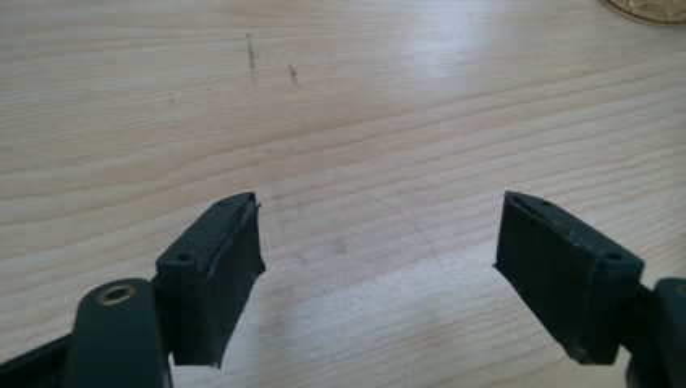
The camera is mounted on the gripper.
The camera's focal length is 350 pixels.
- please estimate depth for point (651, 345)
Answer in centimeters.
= 6.1
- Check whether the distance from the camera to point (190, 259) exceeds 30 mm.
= yes
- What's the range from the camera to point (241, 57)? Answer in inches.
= 7.6
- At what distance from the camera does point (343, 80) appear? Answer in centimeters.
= 18.8
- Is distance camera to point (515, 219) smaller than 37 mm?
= no
